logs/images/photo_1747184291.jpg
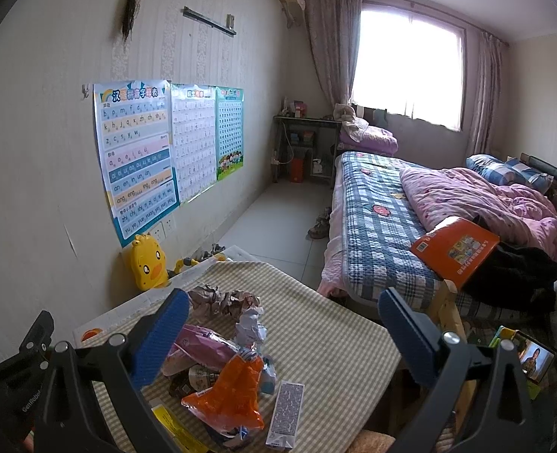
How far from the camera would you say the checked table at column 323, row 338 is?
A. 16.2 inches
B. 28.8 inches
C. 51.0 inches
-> A
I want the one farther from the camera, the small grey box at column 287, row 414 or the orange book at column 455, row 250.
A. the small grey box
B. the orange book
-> B
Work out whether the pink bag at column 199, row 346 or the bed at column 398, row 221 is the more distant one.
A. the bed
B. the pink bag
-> A
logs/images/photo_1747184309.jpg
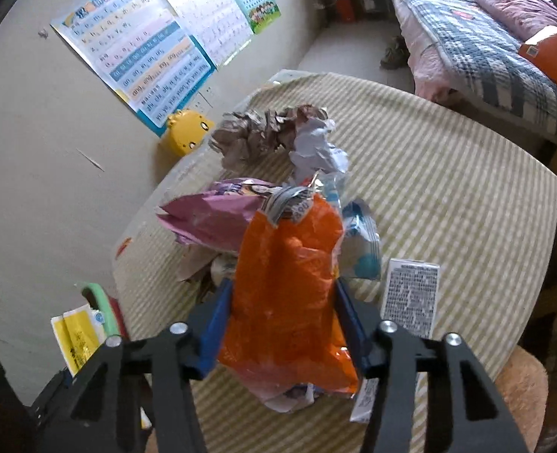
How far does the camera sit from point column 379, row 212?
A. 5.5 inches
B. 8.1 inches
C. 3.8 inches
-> B
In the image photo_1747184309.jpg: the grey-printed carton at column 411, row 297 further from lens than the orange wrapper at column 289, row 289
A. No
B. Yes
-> B
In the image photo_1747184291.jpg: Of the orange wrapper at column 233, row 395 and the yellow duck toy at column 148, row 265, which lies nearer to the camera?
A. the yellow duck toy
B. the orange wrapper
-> B
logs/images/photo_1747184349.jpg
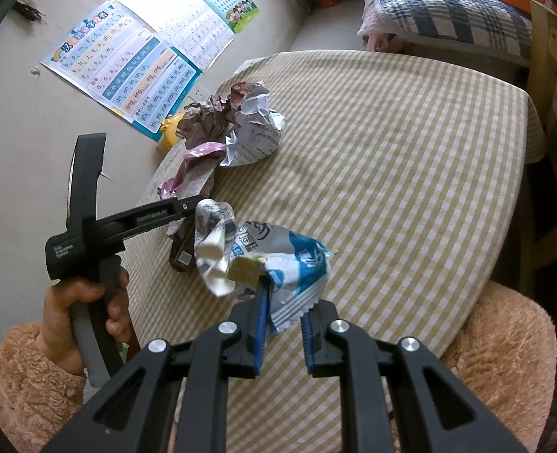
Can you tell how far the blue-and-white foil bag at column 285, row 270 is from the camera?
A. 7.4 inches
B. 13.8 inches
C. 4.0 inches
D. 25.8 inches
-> C
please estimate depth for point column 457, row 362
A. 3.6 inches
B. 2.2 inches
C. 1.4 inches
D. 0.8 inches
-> A
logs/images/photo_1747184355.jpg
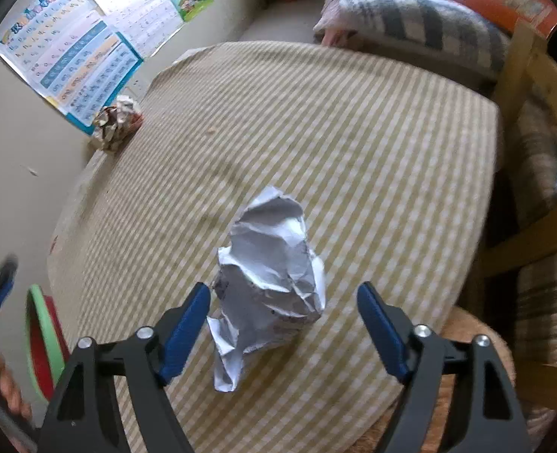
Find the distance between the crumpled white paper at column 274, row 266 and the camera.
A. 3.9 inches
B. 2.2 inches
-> A
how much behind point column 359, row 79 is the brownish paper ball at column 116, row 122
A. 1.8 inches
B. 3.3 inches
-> A
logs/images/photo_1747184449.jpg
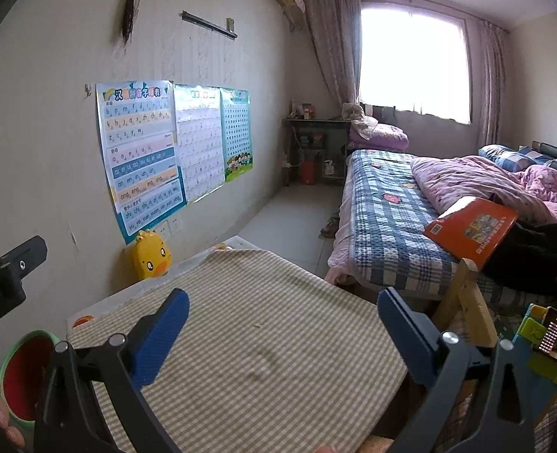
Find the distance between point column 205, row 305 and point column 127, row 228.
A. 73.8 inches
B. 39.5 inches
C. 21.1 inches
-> C
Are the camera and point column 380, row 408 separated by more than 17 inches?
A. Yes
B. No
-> B
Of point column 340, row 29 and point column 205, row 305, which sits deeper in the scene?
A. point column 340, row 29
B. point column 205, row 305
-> A
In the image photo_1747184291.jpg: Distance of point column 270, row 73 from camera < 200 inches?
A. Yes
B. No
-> A
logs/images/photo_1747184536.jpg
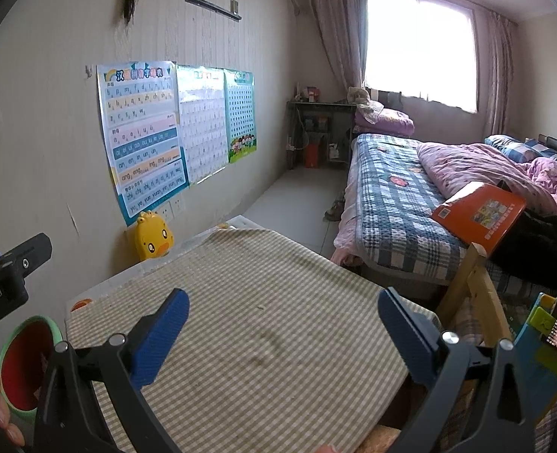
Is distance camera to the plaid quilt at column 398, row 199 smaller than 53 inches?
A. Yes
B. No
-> A
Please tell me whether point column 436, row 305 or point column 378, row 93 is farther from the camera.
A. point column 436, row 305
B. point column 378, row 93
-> B
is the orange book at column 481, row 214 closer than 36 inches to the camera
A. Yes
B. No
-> A
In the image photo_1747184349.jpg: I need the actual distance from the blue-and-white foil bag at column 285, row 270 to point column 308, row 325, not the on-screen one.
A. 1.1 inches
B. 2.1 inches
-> A
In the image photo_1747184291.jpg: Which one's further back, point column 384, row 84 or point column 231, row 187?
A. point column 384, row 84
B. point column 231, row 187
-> A
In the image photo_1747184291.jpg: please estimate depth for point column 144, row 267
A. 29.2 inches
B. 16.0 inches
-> A
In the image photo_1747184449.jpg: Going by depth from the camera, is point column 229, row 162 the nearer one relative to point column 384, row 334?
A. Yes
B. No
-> B
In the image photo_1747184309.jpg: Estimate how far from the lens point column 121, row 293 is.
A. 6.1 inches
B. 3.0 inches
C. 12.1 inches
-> C
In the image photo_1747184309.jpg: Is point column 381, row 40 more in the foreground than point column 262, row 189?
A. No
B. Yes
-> A
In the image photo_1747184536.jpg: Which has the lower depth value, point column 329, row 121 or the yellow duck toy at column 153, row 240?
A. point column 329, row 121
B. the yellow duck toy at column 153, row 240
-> B
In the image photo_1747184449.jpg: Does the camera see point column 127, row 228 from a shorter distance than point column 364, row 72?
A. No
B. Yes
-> B
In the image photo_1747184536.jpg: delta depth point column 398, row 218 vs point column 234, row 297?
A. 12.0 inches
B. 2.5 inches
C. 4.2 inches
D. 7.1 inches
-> C
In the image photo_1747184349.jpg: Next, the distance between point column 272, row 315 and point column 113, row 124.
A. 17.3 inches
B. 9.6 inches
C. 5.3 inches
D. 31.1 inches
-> D
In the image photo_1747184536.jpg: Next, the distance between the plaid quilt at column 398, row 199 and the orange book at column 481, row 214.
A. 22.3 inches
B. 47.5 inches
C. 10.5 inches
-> C
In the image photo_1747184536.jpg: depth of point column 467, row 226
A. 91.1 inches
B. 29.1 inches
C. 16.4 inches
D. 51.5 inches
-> C
